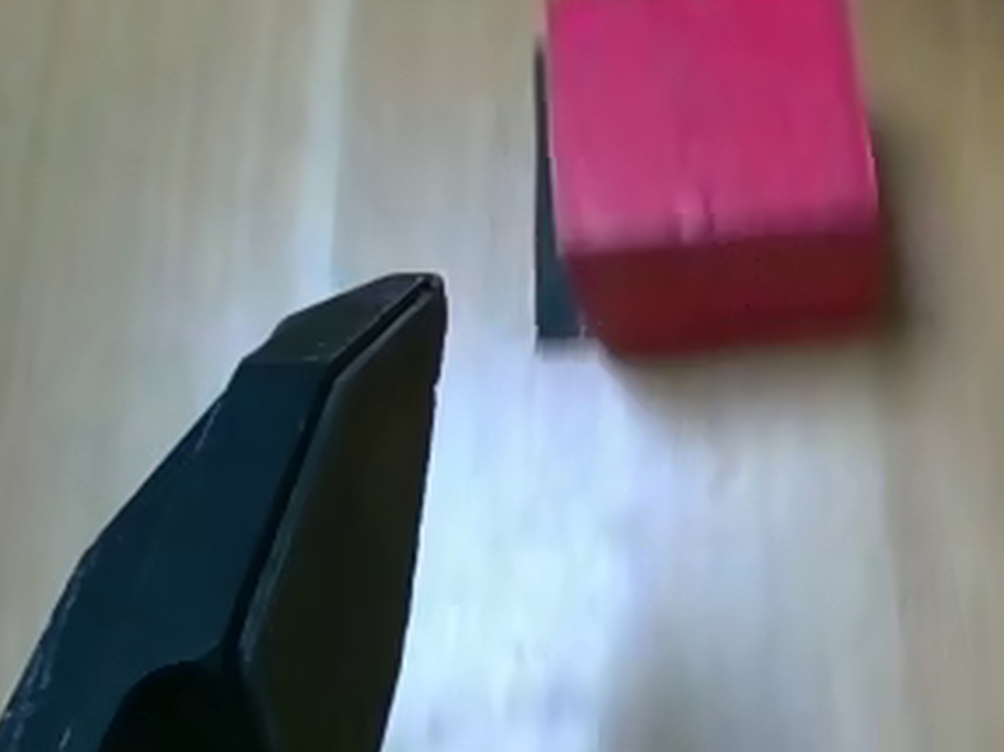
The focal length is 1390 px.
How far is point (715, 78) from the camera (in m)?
0.174
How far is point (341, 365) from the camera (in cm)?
9.9
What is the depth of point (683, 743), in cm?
17.7
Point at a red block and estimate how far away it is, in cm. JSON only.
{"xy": [704, 110], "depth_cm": 17.2}
